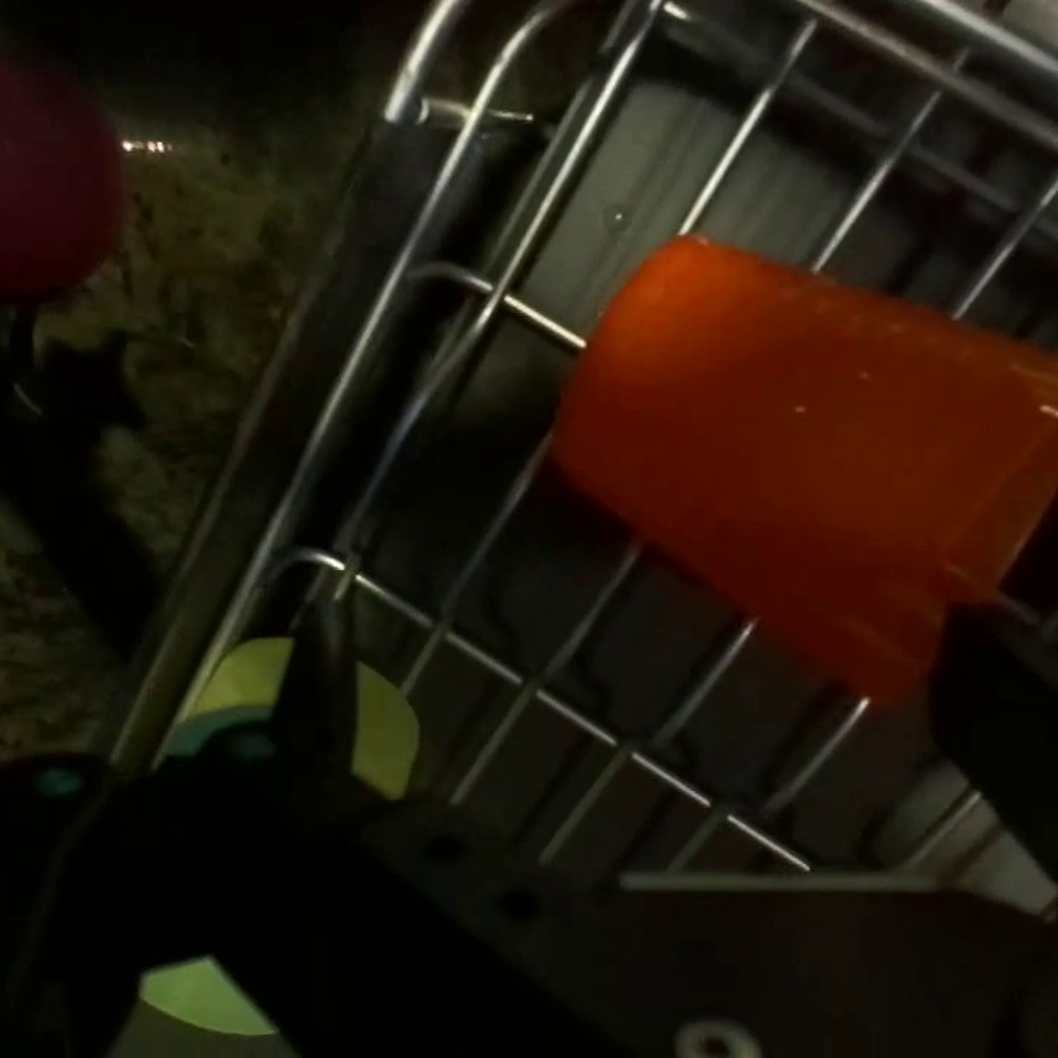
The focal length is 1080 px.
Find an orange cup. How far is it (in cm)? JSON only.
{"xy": [820, 435], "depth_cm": 19.8}
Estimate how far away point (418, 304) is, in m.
0.287
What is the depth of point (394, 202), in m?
0.216
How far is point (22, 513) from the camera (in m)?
0.404
